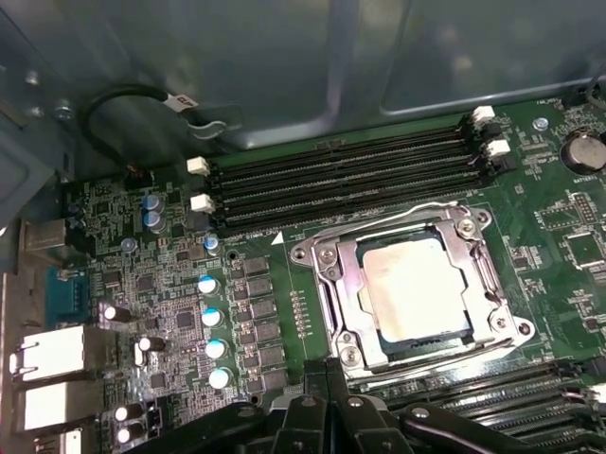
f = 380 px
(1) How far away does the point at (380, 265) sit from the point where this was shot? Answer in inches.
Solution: about 6.8 in
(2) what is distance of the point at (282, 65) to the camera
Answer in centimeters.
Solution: about 15.7 cm
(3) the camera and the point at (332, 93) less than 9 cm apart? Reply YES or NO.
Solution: NO
